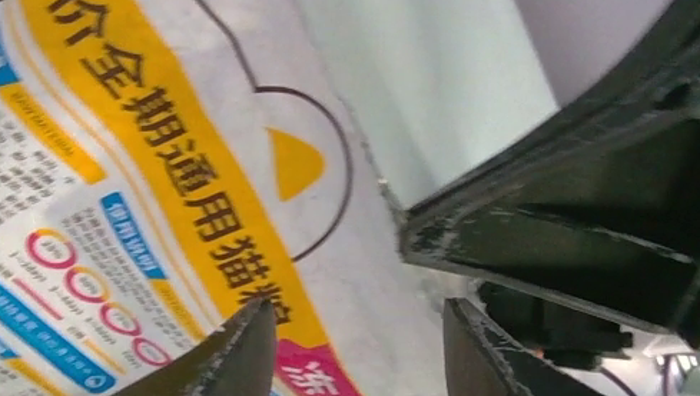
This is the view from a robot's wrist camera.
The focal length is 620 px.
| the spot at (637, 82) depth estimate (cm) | 16 |
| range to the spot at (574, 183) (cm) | 16 |
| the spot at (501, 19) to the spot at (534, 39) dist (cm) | 6 |
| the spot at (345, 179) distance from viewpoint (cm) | 18 |
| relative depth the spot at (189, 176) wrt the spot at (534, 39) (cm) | -52 |
